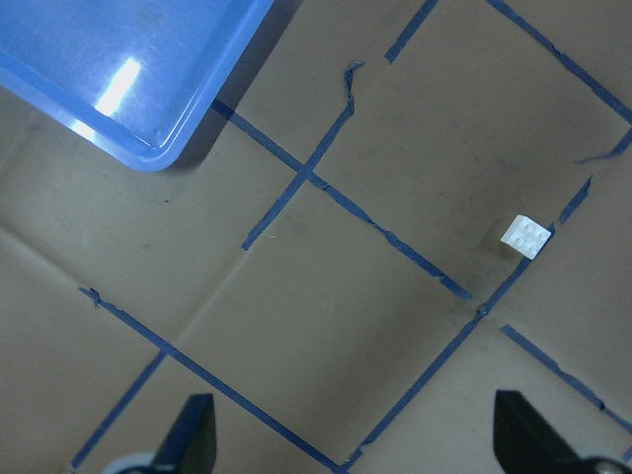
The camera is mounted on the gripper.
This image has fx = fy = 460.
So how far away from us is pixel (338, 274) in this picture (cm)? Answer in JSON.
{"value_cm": 47.9}
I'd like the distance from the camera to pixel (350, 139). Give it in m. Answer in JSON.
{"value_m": 0.458}
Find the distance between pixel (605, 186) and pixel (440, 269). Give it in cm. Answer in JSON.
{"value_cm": 18.5}
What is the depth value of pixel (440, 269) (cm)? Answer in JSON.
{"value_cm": 47.7}
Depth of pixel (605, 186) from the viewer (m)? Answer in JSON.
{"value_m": 0.463}
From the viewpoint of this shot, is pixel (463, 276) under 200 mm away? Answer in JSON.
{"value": false}
